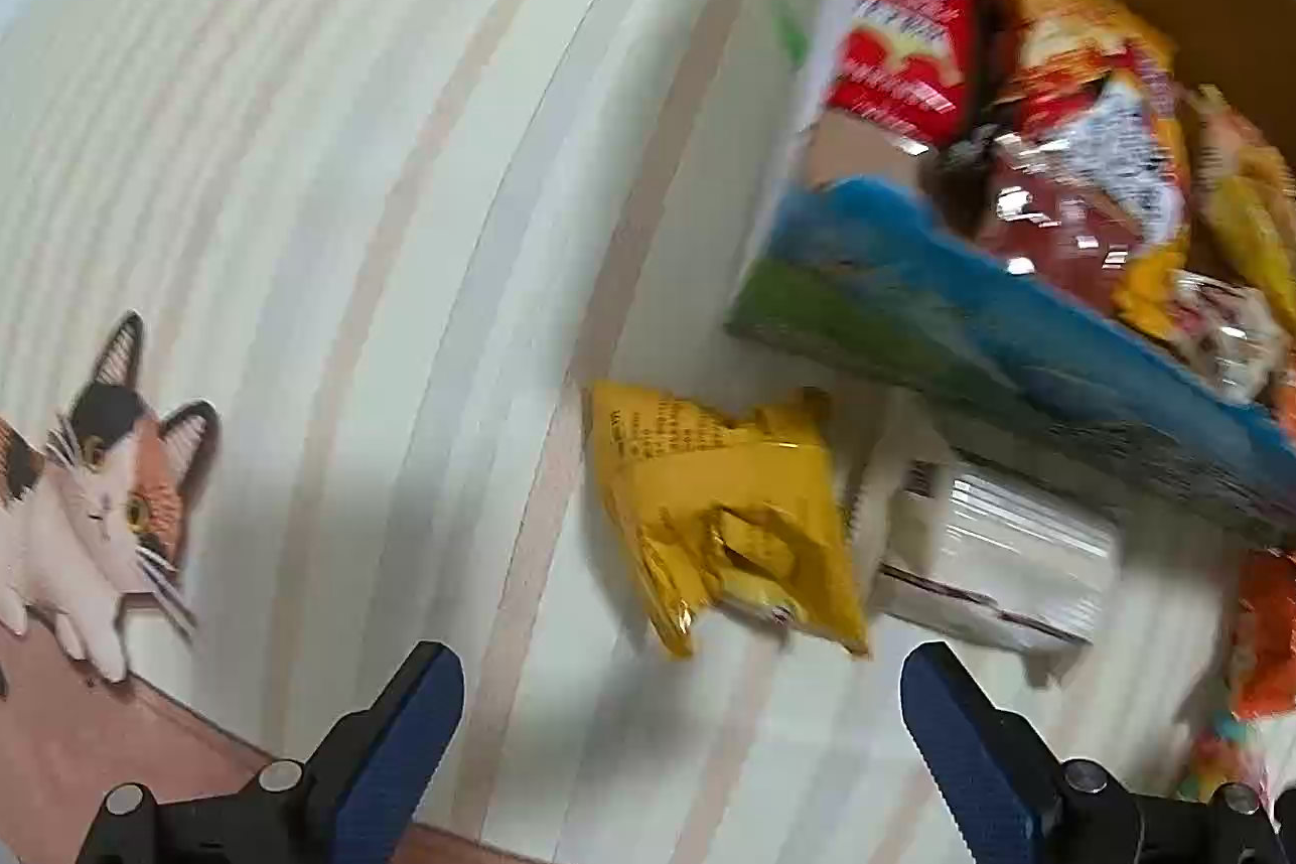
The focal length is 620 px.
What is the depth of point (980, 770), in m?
0.075
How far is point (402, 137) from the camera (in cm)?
19.3
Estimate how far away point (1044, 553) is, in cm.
18.5
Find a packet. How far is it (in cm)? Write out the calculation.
Position in the image: (716, 507)
Edges: (620, 537), (833, 501)
Size in pixels = sqrt((833 - 620)**2 + (537 - 501)**2) = 216 px
Real size ~ 5.9 cm
Depth = focal length * real size / size in pixels = 620 * 5.9 / 216 = 16.9 cm
